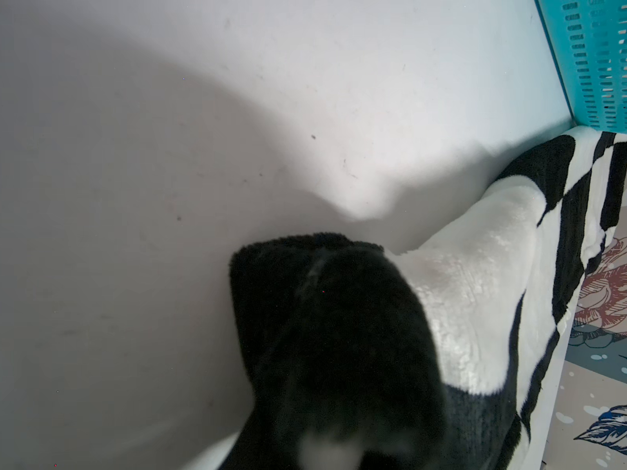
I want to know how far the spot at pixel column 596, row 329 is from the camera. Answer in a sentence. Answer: The spot at pixel column 596, row 329 has a depth from the camera of 0.544 meters.
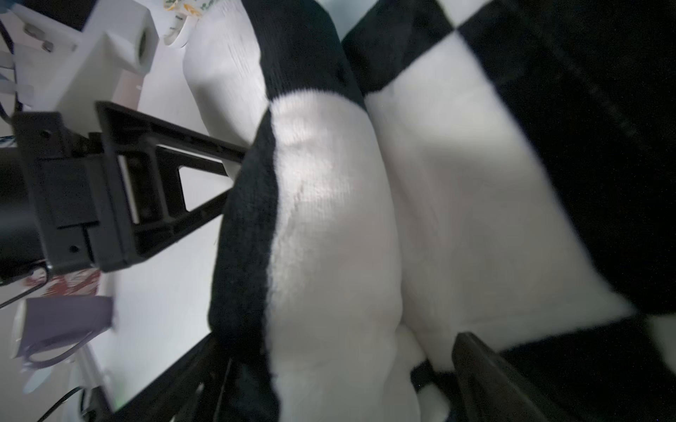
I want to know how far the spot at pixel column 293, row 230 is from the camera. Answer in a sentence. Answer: The spot at pixel column 293, row 230 has a depth from the camera of 0.088 meters.
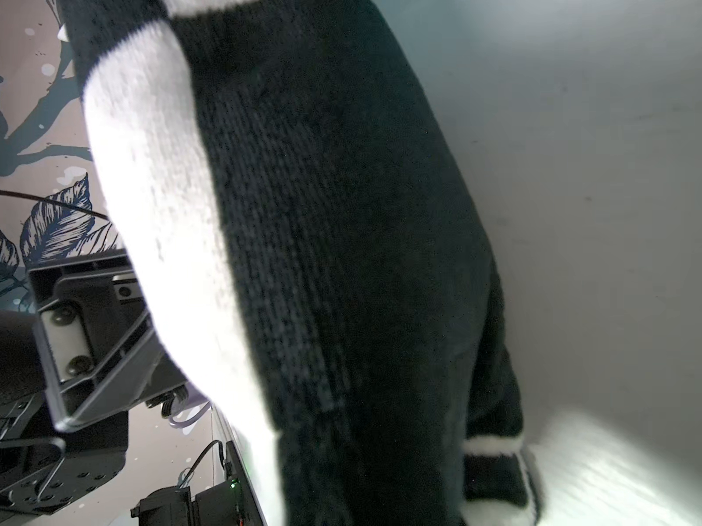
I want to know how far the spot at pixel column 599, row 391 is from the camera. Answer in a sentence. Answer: The spot at pixel column 599, row 391 has a depth from the camera of 0.082 meters.
